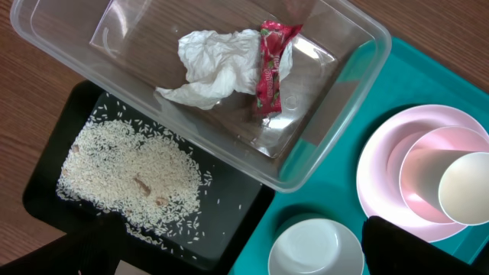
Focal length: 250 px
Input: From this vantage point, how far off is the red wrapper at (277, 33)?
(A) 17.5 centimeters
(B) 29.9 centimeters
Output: (B)
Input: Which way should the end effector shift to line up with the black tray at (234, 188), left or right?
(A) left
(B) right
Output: (A)
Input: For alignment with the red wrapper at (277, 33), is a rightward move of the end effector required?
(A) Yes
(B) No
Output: (A)
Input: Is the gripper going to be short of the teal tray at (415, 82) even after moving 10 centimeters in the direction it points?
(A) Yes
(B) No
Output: (A)
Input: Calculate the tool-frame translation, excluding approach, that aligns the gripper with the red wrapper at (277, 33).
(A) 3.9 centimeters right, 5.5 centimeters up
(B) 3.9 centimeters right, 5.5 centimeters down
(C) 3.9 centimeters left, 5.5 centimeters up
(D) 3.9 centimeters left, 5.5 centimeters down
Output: (A)
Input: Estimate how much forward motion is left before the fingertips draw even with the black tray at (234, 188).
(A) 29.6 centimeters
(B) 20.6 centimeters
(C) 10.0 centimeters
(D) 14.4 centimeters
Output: (B)
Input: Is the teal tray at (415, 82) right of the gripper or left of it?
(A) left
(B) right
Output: (B)
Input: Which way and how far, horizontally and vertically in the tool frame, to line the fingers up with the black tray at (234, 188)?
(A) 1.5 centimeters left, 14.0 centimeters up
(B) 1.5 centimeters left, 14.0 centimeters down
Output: (B)
